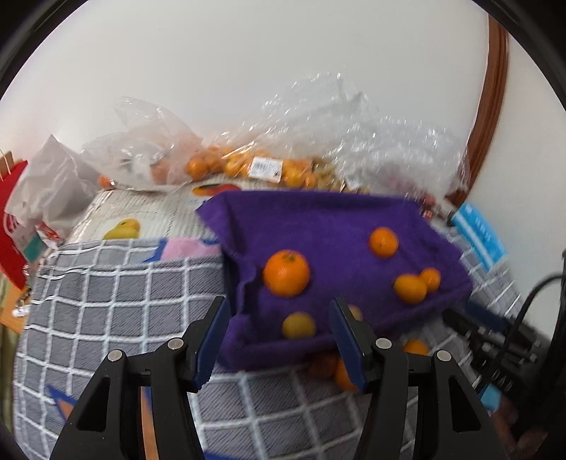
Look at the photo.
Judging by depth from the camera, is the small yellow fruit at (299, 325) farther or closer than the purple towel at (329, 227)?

closer

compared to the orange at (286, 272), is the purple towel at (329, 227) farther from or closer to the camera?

farther

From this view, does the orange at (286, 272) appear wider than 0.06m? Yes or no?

no

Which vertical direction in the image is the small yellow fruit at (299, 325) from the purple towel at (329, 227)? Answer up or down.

down

